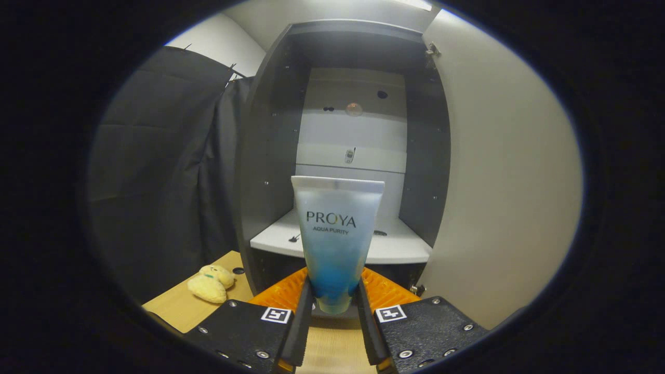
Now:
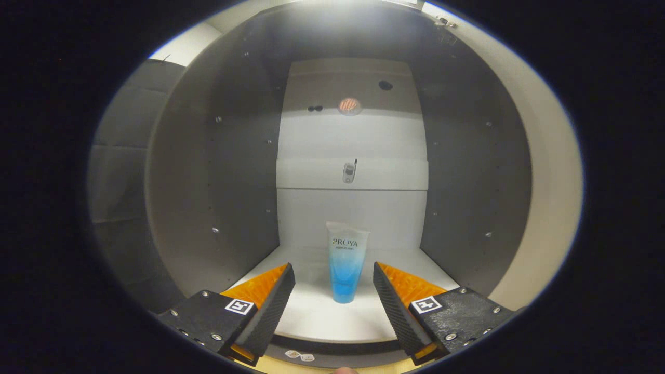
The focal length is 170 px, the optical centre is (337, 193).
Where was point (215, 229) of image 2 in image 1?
[263, 183]
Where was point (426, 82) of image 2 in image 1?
[413, 94]
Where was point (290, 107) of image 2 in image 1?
[309, 106]
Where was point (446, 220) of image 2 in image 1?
[414, 192]
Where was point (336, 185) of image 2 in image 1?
[339, 164]
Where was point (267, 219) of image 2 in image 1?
[288, 186]
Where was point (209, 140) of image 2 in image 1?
[267, 126]
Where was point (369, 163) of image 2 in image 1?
[364, 151]
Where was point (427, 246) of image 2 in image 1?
[403, 215]
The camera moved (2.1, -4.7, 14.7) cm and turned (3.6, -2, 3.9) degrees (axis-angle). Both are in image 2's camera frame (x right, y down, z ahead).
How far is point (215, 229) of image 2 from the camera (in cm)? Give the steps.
Match in image 1: (263, 183)
Lens distortion: too large to triangulate
Depth ~ 17.3 cm
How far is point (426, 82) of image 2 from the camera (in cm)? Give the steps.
Match in image 1: (413, 94)
Lens distortion: too large to triangulate
Depth ~ 26.2 cm
